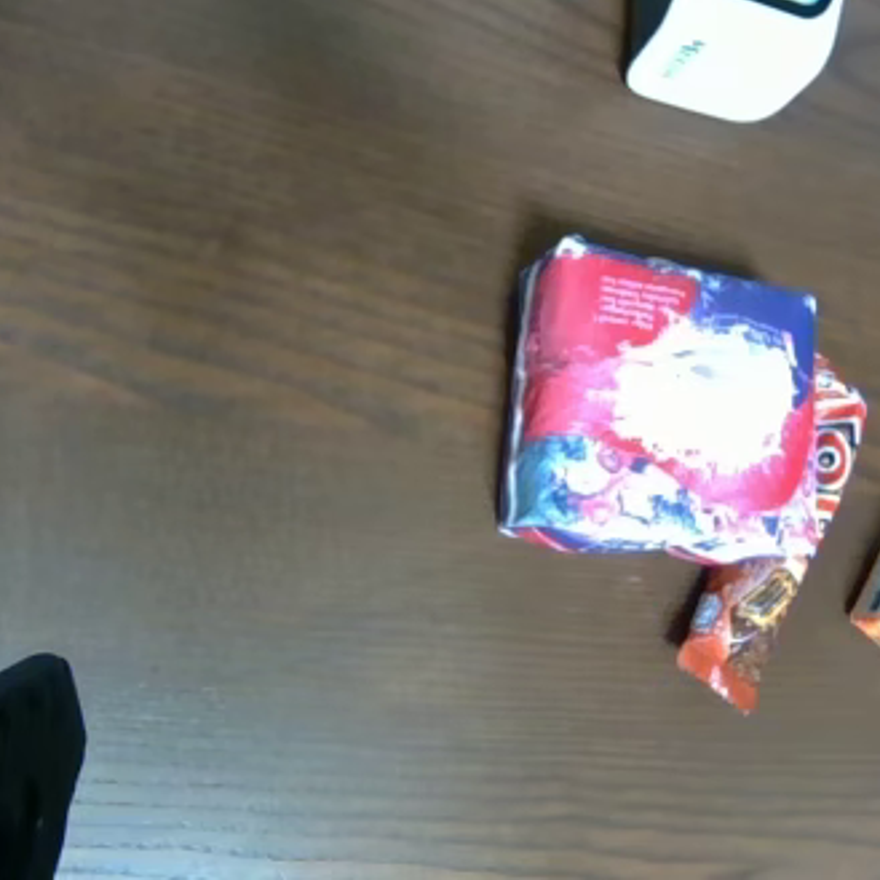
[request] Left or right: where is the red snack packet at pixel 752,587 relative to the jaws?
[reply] right
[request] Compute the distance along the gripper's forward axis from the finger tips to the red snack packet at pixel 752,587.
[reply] 241 mm
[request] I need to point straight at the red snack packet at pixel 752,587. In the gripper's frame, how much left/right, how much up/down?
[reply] 118 mm right and 174 mm down
